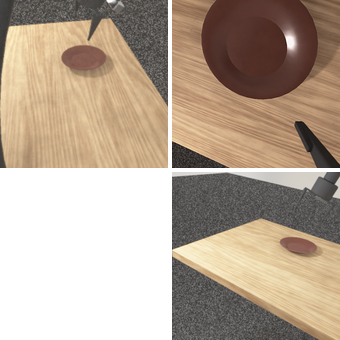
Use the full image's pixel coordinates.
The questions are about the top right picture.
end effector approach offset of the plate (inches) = 5
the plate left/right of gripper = right
